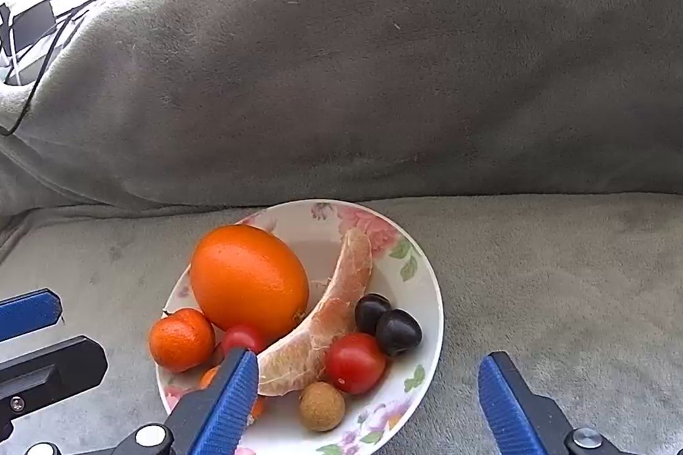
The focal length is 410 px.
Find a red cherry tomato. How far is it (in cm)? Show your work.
Pixel: (356, 364)
Opposite edges: (329, 379), (380, 348)
Apparent size = √((380 − 329)² + (379 − 348)²) = 60 px
Actual size ≈ 3.1 cm
Distance = focal length × actual size / apparent size = 410 × 3.1 / 60 = 21.2 cm
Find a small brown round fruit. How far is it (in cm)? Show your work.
Pixel: (320, 402)
Opposite edges: (299, 407), (345, 407)
Apparent size = 345 − 299 = 46 px
Actual size ≈ 2.4 cm
Distance = focal length × actual size / apparent size = 410 × 2.4 / 46 = 21.4 cm
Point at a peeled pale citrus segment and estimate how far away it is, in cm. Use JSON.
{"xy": [295, 360], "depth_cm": 20.4}
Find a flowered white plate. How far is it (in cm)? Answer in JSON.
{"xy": [276, 450], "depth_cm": 19.5}
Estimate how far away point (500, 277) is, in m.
0.246
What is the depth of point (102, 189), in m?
0.339
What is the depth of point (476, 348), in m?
0.225
